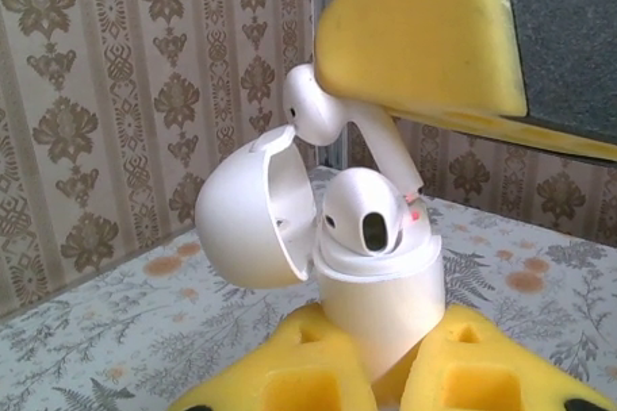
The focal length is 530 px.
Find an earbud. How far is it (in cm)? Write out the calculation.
Position in the image: (366, 212)
Edges: (325, 195), (400, 226)
Apparent size = √((400 - 325)² + (226 - 195)²) = 81 px
Real size ≈ 1.4 cm
Distance = focal length · real size / apparent size = 530 · 1.4 / 81 = 9.2 cm
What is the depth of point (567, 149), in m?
0.097
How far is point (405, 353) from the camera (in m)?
0.089
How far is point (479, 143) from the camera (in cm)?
78.9
